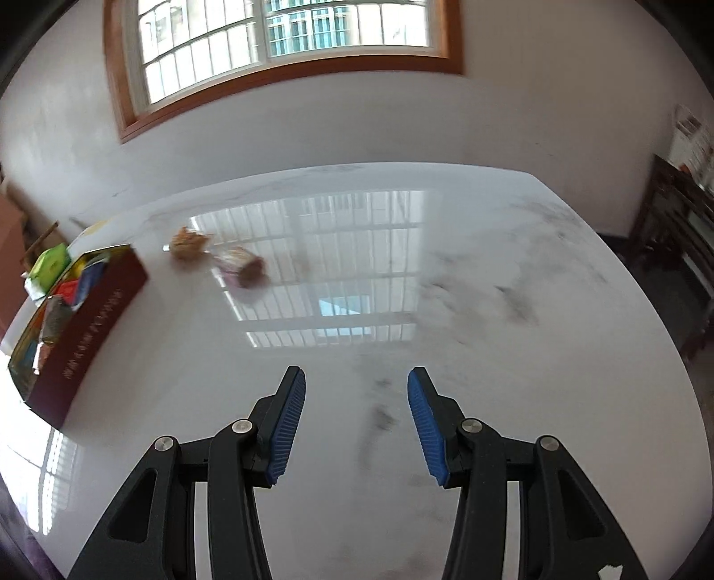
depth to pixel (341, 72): 74.3 centimetres.
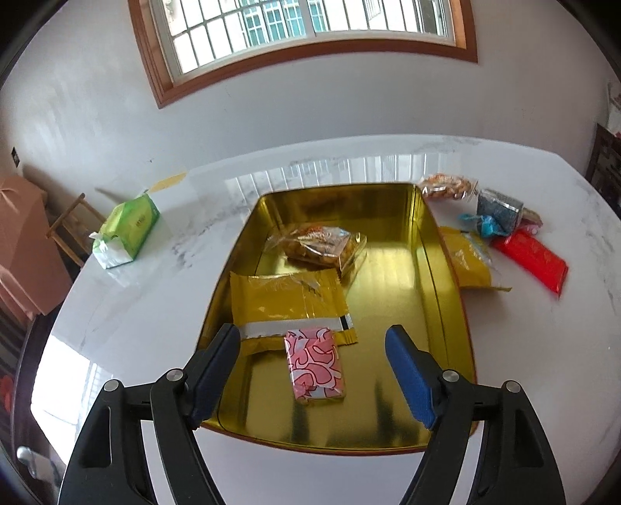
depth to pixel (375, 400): 14.5 centimetres.
